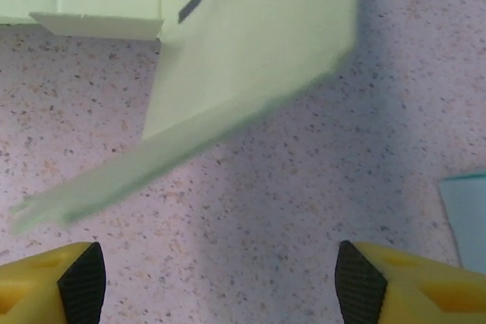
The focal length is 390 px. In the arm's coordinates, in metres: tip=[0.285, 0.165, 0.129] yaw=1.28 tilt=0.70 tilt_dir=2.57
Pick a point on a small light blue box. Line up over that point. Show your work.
Small light blue box: at (485, 200)
Spot straight below the gripper: (168, 229)
Offset right in the image ~ 0.178 m
Offset up in the image ~ 0.013 m
Image right, in the arm's axes = (cos(yaw), sin(yaw)) = (cos(1.28), sin(1.28)) = (0.287, 0.958)
Image up, in the arm's axes = (-sin(yaw), cos(yaw)) = (-0.958, 0.287)
Move = offset right * image right + offset up * image up = 0.178 * (0.287, 0.958) + 0.013 * (-0.958, 0.287) = (0.039, 0.174) m
New position = tip + move = (0.285, 0.165) + (0.039, 0.174) = (0.324, 0.339) m
Distance to move = sqrt(0.039**2 + 0.174**2) = 0.178 m
Lined up before the move (within 0.02 m)? 0.178 >= 0.02, so no
